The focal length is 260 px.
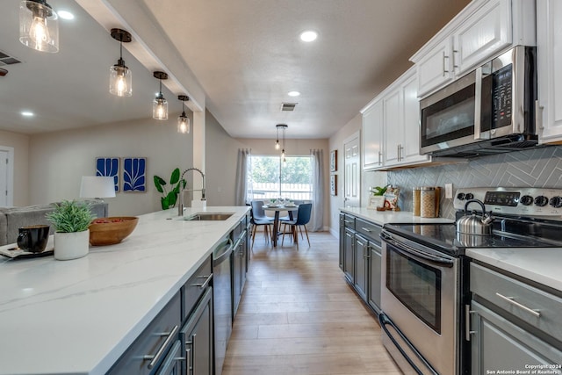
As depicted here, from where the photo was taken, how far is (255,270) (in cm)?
359

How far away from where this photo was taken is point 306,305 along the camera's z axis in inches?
101

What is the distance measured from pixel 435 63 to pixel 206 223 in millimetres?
2006

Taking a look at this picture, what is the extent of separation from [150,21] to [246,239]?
7.27ft

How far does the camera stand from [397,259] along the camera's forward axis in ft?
5.78

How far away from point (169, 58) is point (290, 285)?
2715mm

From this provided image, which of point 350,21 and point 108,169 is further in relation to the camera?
point 108,169

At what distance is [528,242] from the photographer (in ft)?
4.11

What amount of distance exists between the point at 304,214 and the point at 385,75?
2775 millimetres

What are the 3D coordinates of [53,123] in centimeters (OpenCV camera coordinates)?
(-471, -132, 534)

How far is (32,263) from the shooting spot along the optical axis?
957mm

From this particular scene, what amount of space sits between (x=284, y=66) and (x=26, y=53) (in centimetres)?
283

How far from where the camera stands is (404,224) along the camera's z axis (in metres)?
1.95

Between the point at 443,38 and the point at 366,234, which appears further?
the point at 366,234

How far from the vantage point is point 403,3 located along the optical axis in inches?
70.4

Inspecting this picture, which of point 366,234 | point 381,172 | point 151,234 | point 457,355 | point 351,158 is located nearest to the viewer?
point 457,355

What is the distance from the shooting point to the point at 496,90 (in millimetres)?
1331

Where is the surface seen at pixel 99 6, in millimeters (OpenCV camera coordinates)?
(-1067, -1064, 1521)

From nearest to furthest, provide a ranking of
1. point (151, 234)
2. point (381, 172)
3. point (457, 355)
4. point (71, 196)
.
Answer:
point (457, 355) → point (151, 234) → point (381, 172) → point (71, 196)

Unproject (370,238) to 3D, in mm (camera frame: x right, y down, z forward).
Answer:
(804, 460, 2332)

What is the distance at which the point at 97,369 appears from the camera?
43 centimetres

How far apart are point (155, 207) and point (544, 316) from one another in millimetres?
6145

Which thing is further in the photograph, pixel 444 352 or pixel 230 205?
pixel 230 205
